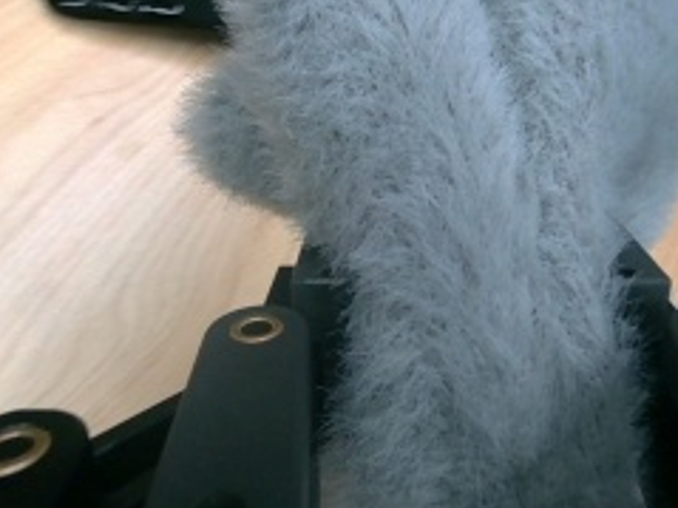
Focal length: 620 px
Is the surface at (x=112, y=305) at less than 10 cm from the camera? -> no
